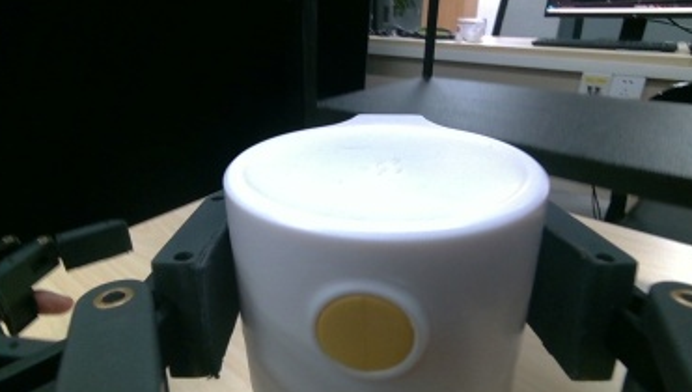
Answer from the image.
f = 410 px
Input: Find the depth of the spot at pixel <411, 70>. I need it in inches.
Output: 66.0in
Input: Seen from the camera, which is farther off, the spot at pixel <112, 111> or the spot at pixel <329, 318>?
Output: The spot at pixel <112, 111>
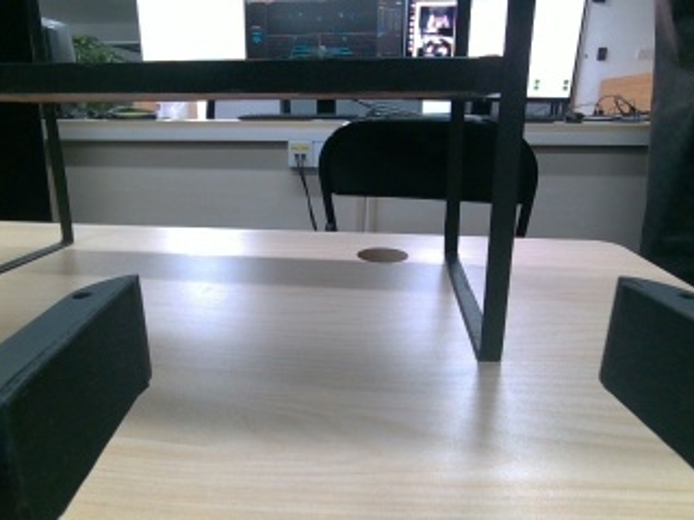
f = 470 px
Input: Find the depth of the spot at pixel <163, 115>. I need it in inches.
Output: 65.9in
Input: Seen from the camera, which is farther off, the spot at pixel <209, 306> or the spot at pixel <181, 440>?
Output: The spot at pixel <209, 306>
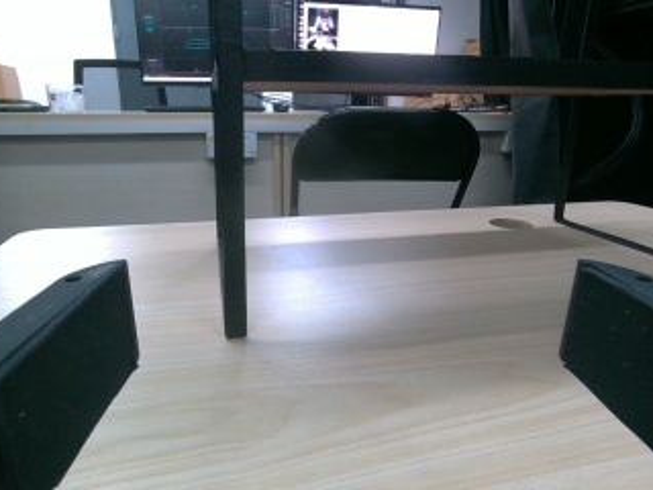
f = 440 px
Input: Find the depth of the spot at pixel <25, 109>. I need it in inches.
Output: 53.7in
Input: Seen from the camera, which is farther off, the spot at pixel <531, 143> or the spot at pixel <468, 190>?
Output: The spot at pixel <468, 190>
